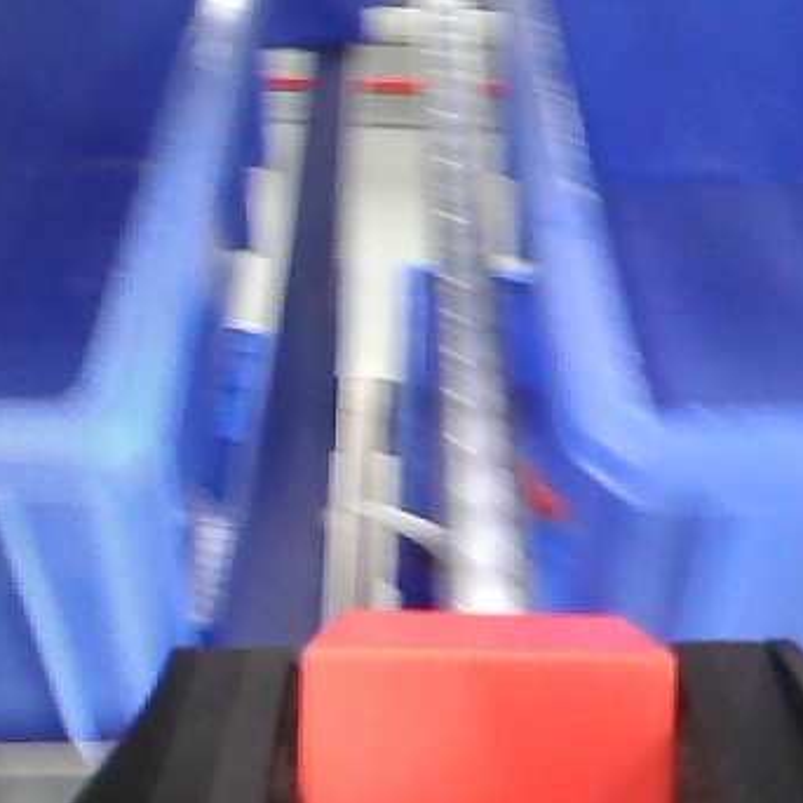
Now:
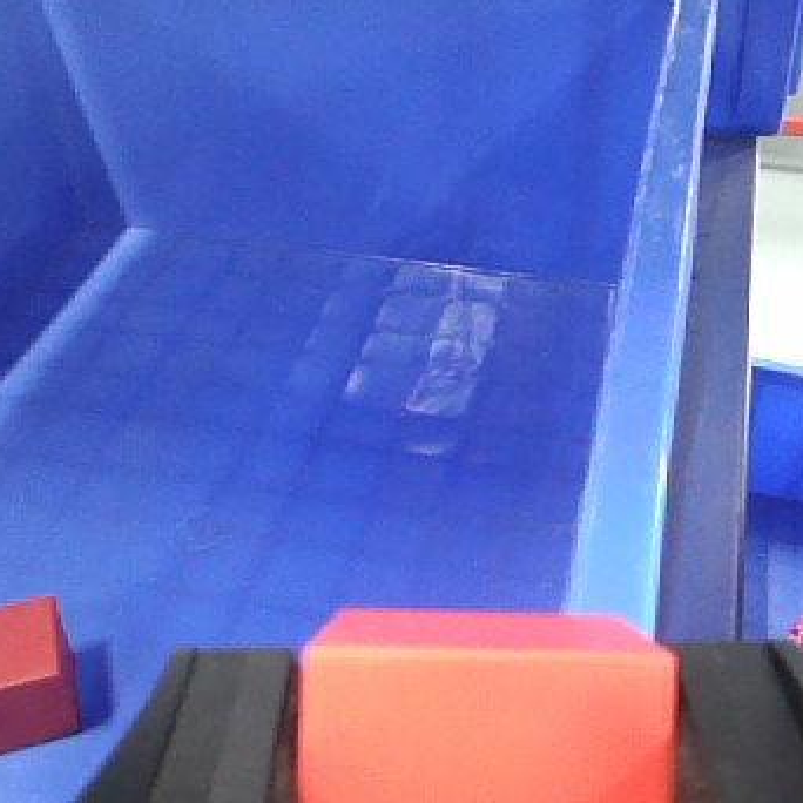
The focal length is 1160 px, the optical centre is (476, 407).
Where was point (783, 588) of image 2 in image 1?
hidden
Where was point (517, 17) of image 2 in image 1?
out of view
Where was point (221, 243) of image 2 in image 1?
out of view
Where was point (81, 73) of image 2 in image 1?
out of view
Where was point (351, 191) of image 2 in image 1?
[0, 102]
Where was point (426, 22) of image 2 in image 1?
out of view
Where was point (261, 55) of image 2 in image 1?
out of view
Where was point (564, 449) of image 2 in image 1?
hidden
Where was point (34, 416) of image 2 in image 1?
out of view
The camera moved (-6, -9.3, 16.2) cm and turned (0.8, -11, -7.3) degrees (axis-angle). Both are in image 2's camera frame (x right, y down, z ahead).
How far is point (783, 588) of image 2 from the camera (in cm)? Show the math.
Same point in image 1: hidden, so can't triangulate
Depth ≈ 116.4 cm
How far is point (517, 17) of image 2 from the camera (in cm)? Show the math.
Same point in image 1: out of view, so can't triangulate
Depth ≈ 54.7 cm
